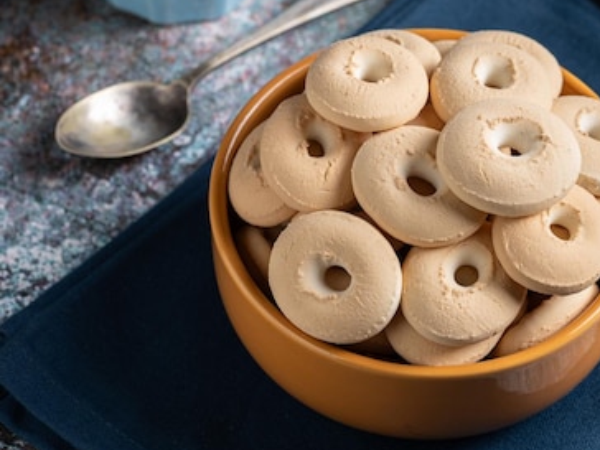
- What is the depth value of the orange ceramic bowl @ (x=398, y=379)?
[A] 54 cm
[B] 88 cm
- A
- How long would a straight line from the silver teaspoon @ (x=170, y=101) to the orange ceramic bowl @ (x=398, y=379) be?
[A] 9 cm
[B] 17 cm
- B
- Which is the more distant of the silver teaspoon @ (x=170, y=101) and the bowl rim @ (x=396, y=365)?
[A] the bowl rim
[B] the silver teaspoon
- B
- Could you work out the distance between the spot at (x=200, y=251) and the ring-shaped biscuit @ (x=508, y=157)?
[A] 14 cm
[B] 8 cm
- A
- i need the depth for the ring-shaped biscuit @ (x=508, y=157)
[A] 28 cm
[B] 54 cm
- B
- How much distance separates the camera from the spot at (x=462, y=79)?
[A] 91 cm
[B] 56 cm
- B
- Given the spot at (x=139, y=117) and the spot at (x=543, y=350), return the one closer to the camera.
[A] the spot at (x=543, y=350)
[B] the spot at (x=139, y=117)
- A
- Tell me the distance from the viewpoint to the spot at (x=200, y=251).
[A] 37 cm
[B] 63 cm
[C] 107 cm
- B
